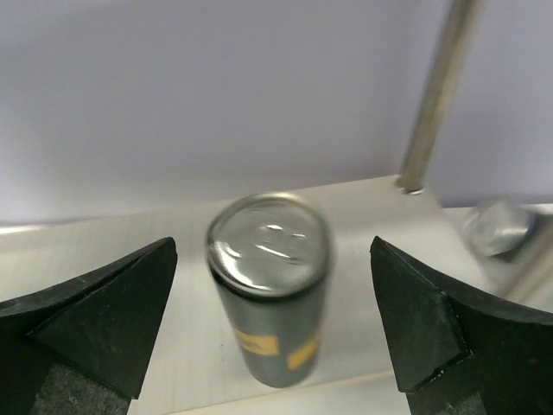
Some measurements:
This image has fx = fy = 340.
Depth to the upright dark can located at column 270, row 294, please. Report lengths in meters. Tell me briefly.
Answer:
Roughly 0.131 metres from the viewpoint.
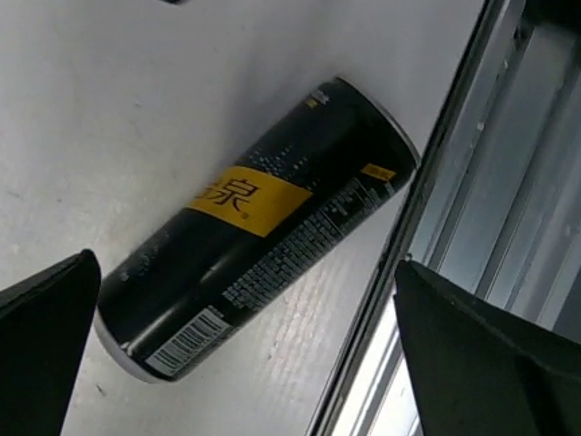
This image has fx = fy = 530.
Depth to the metal rail located at column 510, row 218, please. Report lengths in meters. Tell me briefly.
Answer:
Roughly 0.269 metres from the viewpoint.
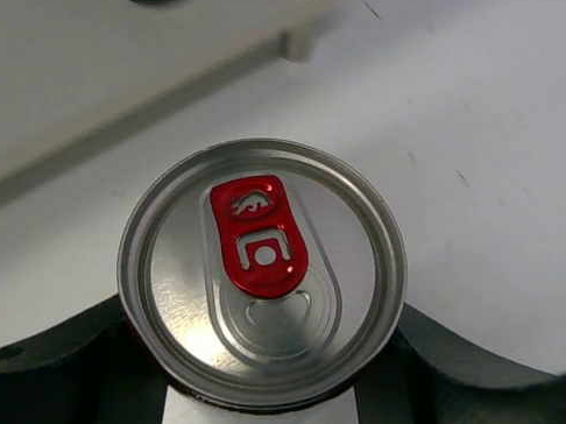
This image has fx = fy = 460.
Depth to the slim blue-and-silver can located at column 261, row 268, please. Report lengths in meters. Tell me briefly.
Answer:
Roughly 0.076 metres from the viewpoint.
